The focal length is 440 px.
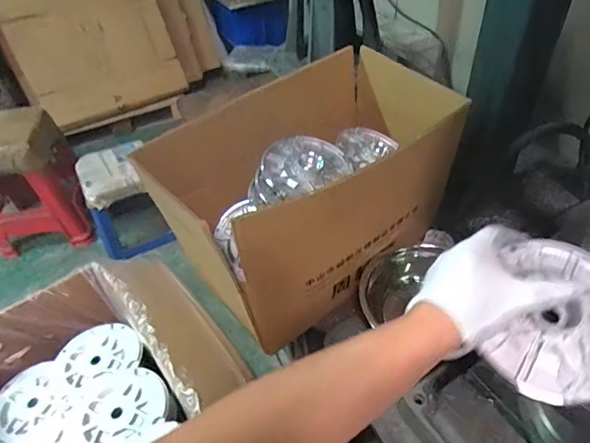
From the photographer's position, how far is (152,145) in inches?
28.18

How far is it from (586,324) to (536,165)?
89.1 centimetres

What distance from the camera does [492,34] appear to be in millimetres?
739

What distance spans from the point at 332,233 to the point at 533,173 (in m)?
0.74

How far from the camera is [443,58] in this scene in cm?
154.0

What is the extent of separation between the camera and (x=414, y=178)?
2.387ft

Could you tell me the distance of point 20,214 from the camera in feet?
6.09

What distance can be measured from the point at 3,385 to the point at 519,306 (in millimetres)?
774

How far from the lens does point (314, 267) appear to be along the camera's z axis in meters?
0.70

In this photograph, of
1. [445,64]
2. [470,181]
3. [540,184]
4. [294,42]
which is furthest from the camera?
[445,64]

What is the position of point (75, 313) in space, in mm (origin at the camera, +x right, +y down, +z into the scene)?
(-376, 158, 798)

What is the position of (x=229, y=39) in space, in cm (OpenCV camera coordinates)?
(-33.9, -95.9, 238.2)

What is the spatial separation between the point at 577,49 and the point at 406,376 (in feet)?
3.50

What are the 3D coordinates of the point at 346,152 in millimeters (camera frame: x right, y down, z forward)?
(83, -110, 710)

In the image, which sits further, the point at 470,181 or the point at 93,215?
the point at 93,215

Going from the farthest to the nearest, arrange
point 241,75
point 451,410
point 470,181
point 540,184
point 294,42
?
point 241,75 > point 540,184 > point 294,42 > point 470,181 > point 451,410

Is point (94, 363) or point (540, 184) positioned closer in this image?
point (94, 363)

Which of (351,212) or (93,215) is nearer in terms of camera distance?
(351,212)

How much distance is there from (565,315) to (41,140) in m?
1.80

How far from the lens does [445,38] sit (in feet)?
4.97

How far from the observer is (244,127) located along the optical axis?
813mm

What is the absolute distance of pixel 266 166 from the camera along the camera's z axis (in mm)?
657

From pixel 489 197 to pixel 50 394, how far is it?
847 mm
